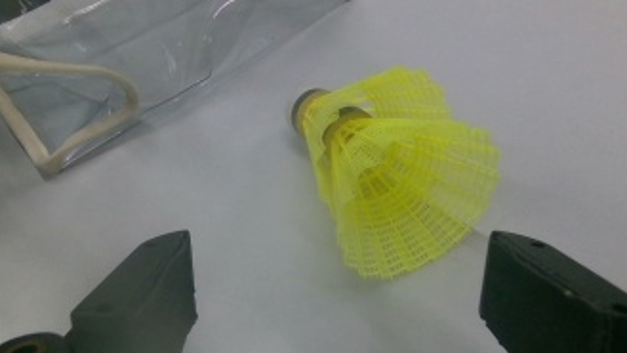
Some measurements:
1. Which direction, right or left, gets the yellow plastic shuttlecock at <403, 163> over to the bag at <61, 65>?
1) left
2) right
1
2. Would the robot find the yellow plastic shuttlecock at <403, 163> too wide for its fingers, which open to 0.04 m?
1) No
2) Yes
2
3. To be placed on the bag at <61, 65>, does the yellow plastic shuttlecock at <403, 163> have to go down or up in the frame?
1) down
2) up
2
